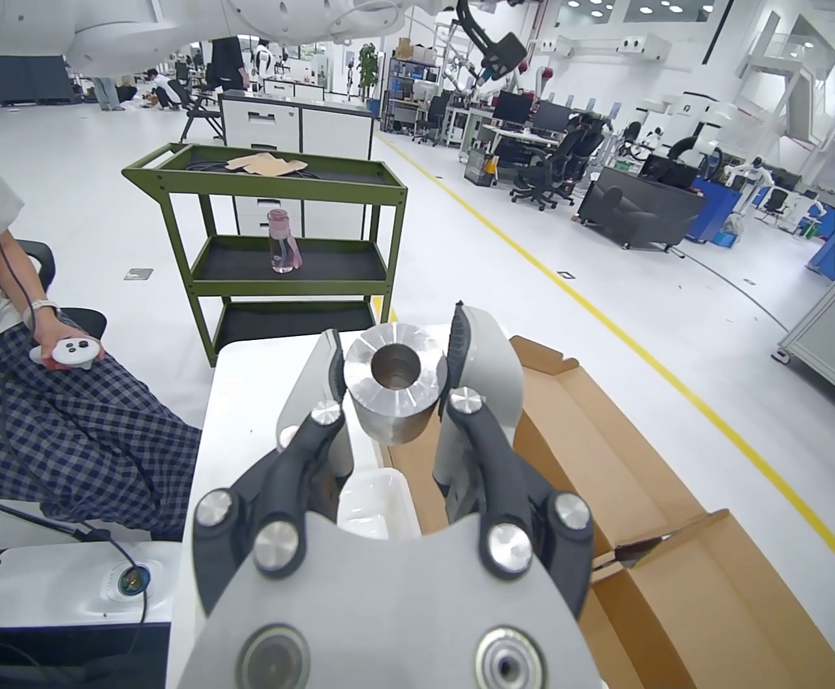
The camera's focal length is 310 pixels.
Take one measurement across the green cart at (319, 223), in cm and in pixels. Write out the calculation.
Physical size ≈ 69.1 cm
Edge pixels: (174, 258), (405, 203)
Apparent size = √((405 − 174)² + (258 − 203)²) = 237 px
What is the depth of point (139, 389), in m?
0.598
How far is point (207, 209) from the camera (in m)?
1.142
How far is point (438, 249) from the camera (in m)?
2.445
